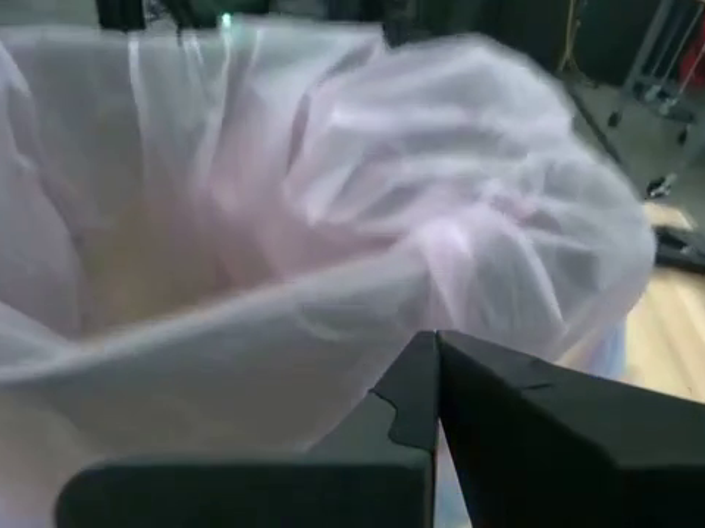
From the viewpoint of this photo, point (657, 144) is 3.238m away.
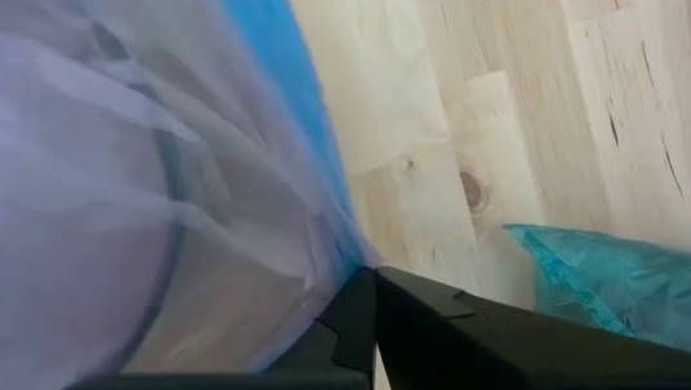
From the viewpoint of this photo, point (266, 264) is 0.267m away.
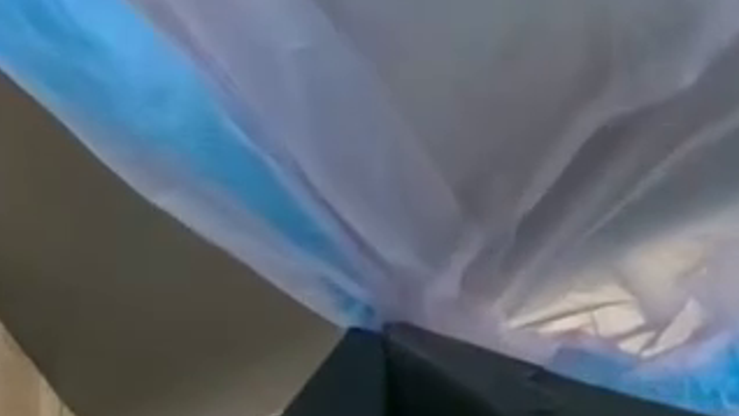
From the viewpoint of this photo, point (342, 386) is 0.083m away.
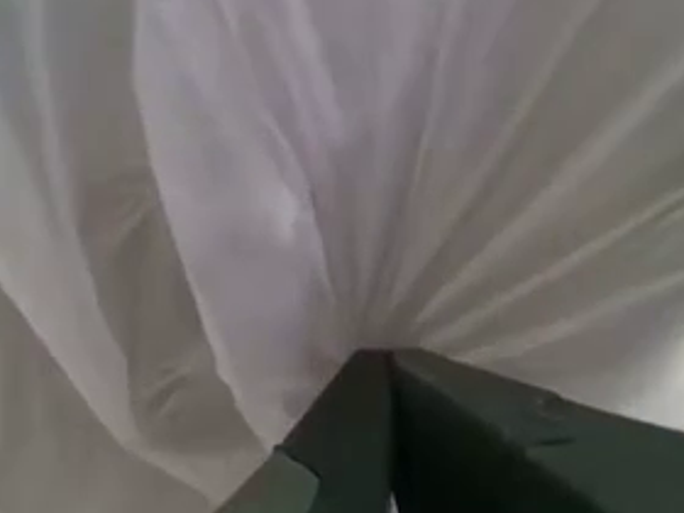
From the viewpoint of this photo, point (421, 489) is 0.074m away.
